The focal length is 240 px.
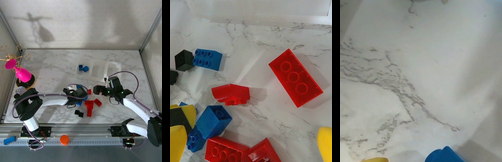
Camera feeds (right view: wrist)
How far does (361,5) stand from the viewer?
0.113 metres

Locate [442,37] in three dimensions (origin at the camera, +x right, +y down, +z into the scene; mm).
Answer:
(10, -20, 112)

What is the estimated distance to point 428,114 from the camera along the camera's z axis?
10.9 cm

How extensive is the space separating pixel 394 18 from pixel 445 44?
25mm

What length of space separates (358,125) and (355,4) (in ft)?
0.173

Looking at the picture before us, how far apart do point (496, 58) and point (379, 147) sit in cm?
6.7

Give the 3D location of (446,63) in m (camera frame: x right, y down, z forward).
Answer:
(0.012, -0.008, 0.111)

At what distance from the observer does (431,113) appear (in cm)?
10.9

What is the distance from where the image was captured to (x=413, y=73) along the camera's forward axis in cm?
11.1

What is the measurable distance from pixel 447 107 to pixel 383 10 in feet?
0.169

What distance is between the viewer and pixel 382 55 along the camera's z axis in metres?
0.111

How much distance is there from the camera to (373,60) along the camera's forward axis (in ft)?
0.364

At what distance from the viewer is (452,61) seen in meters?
0.111

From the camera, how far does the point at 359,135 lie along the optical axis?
0.357 feet

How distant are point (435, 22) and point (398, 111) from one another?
0.142ft

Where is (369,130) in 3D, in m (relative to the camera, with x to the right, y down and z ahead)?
(-0.022, 0.022, 0.109)

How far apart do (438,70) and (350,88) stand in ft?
0.127

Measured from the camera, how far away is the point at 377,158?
0.092 m
